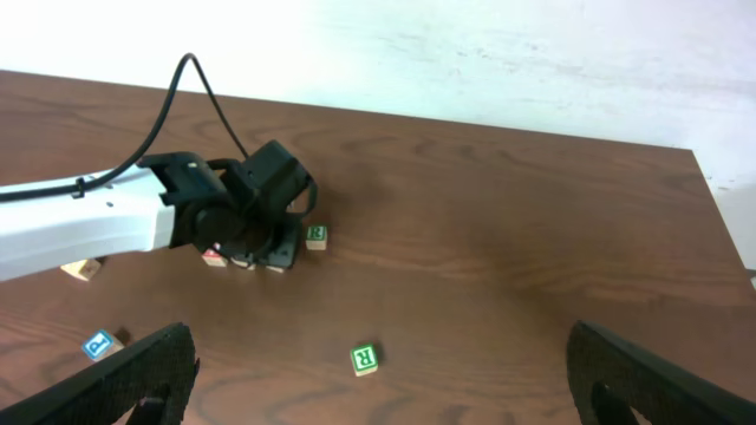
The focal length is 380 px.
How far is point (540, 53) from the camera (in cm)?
66.3
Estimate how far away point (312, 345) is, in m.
0.54
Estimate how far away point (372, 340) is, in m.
0.55
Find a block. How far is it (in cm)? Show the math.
Location: (363, 353)
Opposite edges: (361, 346), (367, 373)
Apparent span = sqrt((367 - 361)^2 + (373 - 346)^2) = 28 px
True span: about 3.5 cm
Distance from the camera = focal length * true span / apparent span = 380 * 3.5 / 28 = 47.5 cm
